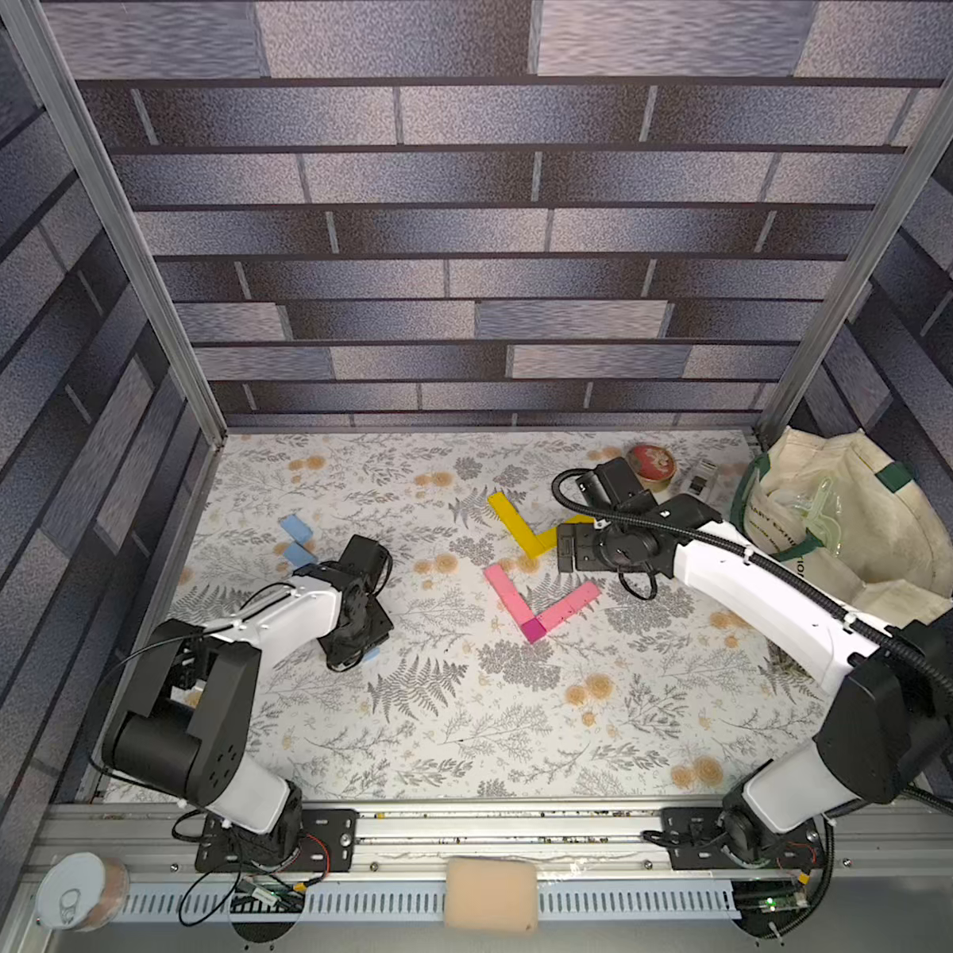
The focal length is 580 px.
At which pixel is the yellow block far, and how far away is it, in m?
(505, 510), 1.097 m
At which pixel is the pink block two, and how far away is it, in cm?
(557, 614), 96.1 cm
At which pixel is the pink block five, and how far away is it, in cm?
(501, 583), 100.4 cm
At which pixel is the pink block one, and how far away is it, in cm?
(580, 598), 98.0 cm
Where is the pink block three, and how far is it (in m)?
(516, 603), 0.971 m
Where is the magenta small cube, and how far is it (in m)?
(534, 629), 0.942 m
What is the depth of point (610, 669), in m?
0.91
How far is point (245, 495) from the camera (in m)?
1.12
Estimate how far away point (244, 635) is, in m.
0.51
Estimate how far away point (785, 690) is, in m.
0.89
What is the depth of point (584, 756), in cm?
82.4
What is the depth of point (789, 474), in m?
1.00
